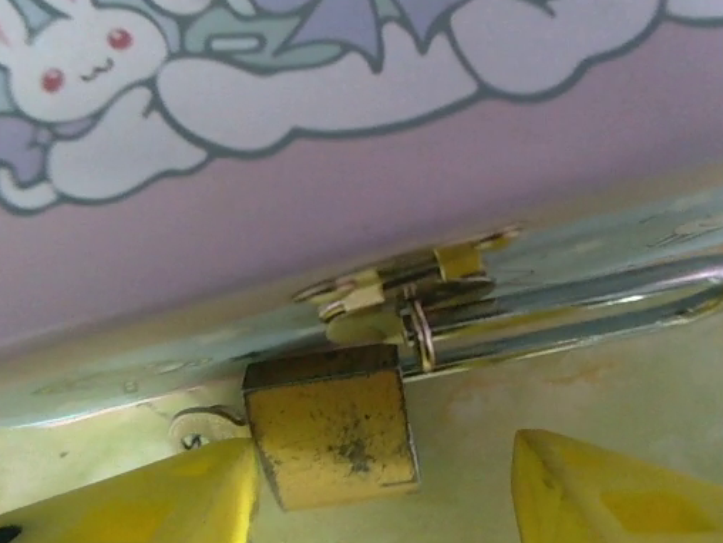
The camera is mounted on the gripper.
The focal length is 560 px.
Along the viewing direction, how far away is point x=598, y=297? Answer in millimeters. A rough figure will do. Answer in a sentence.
The camera sees point x=598, y=297 at a depth of 95 mm.
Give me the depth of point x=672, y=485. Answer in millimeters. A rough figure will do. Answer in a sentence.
Relative to the camera, point x=672, y=485 sits at a depth of 71 mm.
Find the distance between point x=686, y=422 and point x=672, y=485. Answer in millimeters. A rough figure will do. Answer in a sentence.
distance from point x=686, y=422 to point x=672, y=485 is roughly 41 mm
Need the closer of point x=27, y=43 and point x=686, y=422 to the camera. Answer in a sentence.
Of point x=686, y=422 and point x=27, y=43, the one nearer the lens is point x=27, y=43.
